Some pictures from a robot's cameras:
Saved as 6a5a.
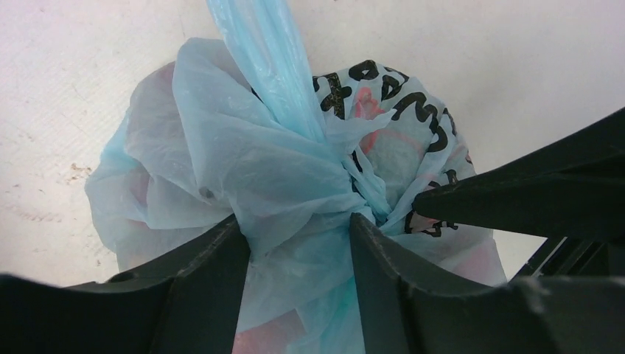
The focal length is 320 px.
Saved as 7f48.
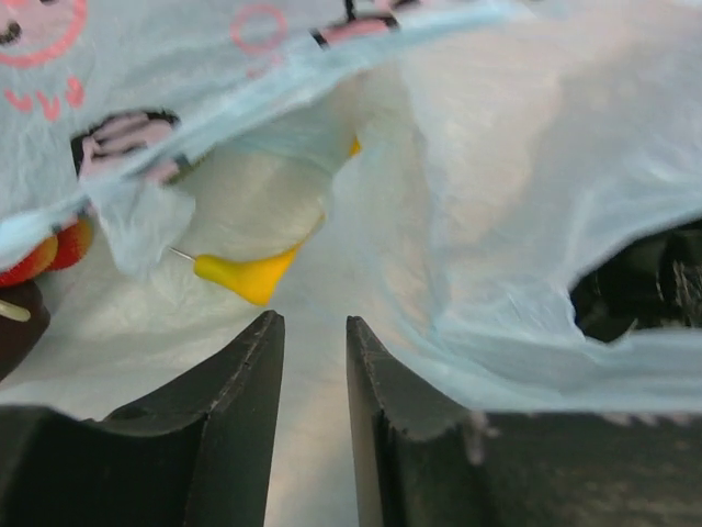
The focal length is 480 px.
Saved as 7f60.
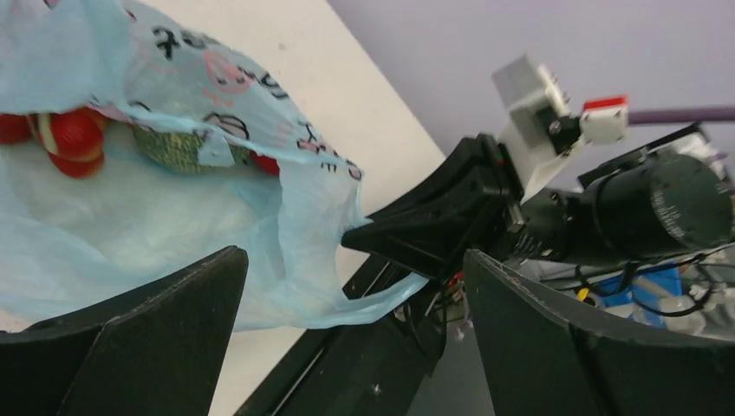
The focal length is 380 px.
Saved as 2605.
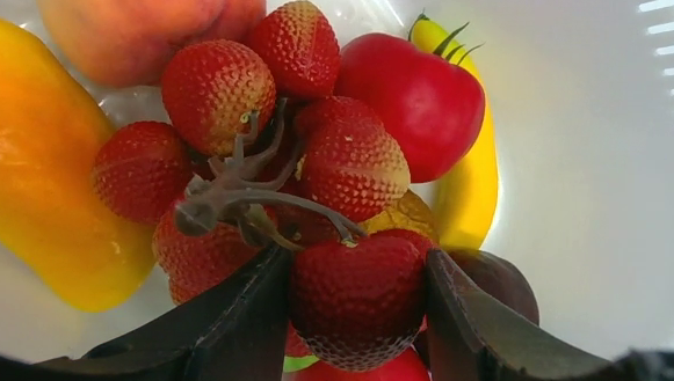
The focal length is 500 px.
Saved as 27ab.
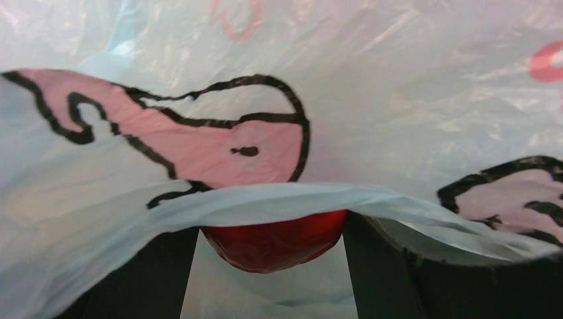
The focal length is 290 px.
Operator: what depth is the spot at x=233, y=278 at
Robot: 188 mm.
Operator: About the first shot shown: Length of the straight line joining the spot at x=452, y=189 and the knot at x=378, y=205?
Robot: 37 mm.
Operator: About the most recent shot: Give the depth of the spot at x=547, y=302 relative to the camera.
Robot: 37 mm.
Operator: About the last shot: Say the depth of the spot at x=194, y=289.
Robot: 186 mm.
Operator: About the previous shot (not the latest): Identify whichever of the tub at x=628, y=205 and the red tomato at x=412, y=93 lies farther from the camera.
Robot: The tub.
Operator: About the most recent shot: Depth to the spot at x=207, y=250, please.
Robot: 184 mm.
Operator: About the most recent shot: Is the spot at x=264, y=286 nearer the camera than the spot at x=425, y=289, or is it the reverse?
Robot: The spot at x=425, y=289.
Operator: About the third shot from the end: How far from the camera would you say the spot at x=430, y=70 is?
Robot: 699 mm.
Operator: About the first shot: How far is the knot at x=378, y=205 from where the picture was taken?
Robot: 158 mm.
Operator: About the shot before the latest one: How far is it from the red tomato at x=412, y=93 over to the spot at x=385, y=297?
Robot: 126 mm.
